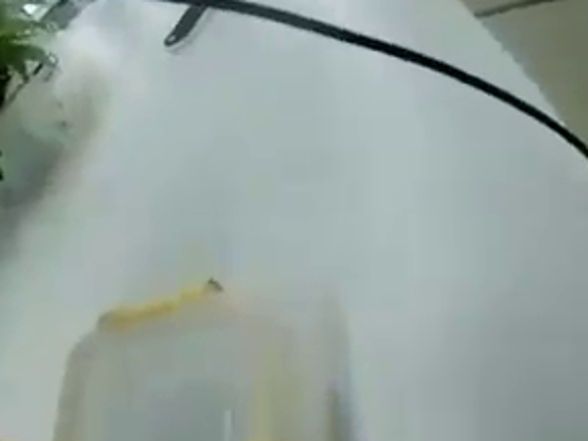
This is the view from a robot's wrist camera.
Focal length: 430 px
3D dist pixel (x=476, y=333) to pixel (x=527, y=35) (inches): 62.2
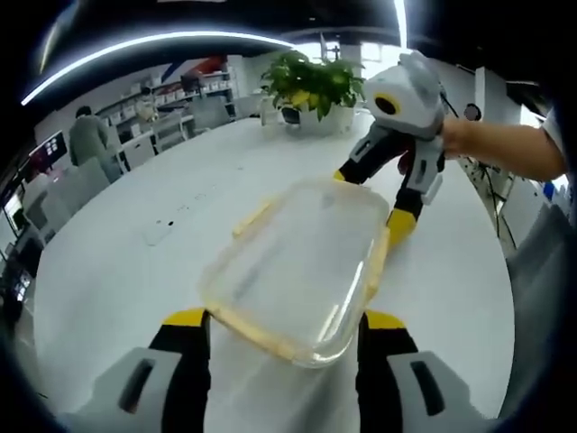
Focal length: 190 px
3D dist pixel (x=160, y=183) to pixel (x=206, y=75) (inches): 236.3
